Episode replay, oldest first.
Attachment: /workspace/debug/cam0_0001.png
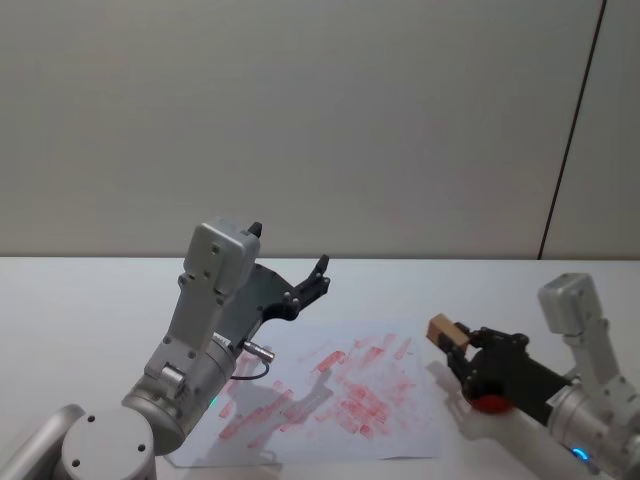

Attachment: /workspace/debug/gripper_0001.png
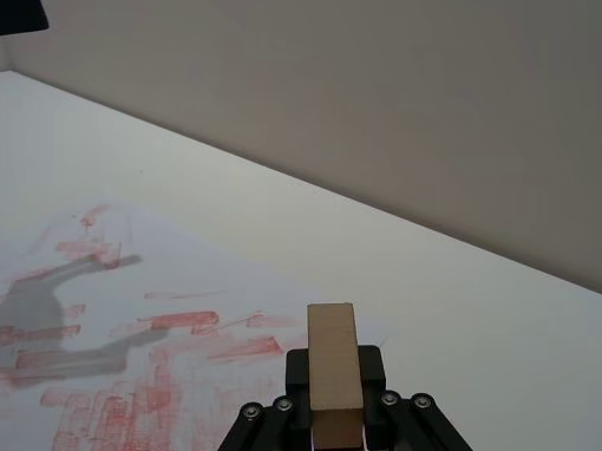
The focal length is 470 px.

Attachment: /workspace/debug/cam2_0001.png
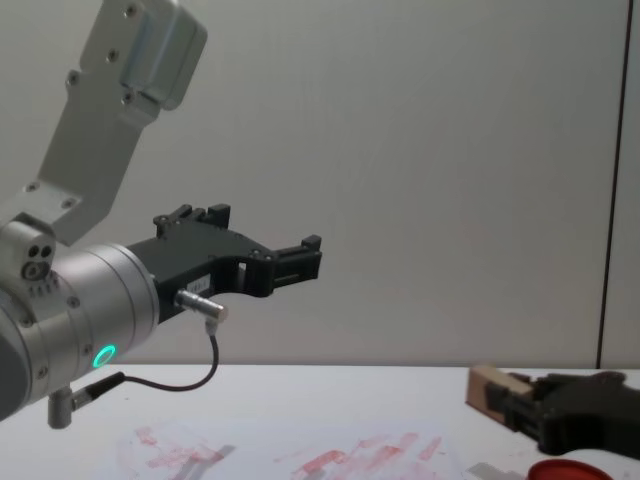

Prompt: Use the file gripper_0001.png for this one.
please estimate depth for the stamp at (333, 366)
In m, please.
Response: 0.150 m

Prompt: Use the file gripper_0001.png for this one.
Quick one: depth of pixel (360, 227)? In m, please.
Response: 0.398 m

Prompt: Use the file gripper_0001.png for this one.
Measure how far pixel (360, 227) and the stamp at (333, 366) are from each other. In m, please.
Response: 0.255 m

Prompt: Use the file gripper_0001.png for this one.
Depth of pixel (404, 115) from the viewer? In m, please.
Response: 0.394 m

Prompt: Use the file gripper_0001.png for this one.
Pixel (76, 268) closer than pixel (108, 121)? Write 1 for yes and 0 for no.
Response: 1

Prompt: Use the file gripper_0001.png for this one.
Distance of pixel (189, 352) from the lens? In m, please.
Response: 0.284 m

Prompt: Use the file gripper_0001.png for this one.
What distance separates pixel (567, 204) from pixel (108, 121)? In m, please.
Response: 0.530 m

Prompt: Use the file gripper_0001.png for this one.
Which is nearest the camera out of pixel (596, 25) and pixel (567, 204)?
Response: Pixel (596, 25)

